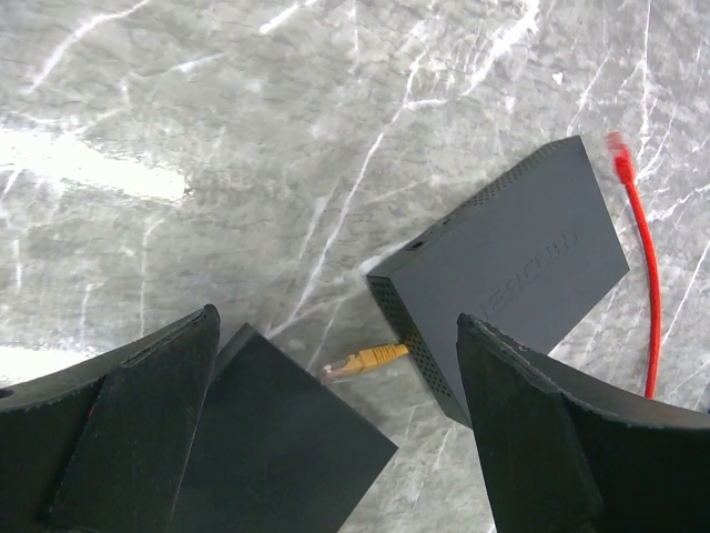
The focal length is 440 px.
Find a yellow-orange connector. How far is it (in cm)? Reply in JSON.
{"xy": [371, 358], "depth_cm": 22.8}
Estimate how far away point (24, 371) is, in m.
0.18
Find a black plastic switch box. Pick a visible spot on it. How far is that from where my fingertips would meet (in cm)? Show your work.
Where the fingertips would meet: at (336, 321), depth ~ 14.9 cm
Black plastic switch box: at (526, 255), depth ~ 24.6 cm
Ahead = object depth - fingertip depth = 24.6 - 14.9 = 9.7 cm
Right of the fingertips ~ 10.4 cm
Down from the fingertips ~ -2.5 cm
Total distance = sqrt(ahead**2 + right**2 + down**2) = sqrt(9.7**2 + 10.4**2 + (-2.5)**2) = 14.4 cm
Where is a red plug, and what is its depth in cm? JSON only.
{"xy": [619, 150], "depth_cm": 31.3}
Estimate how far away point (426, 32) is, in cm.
24.4
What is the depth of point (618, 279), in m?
0.28
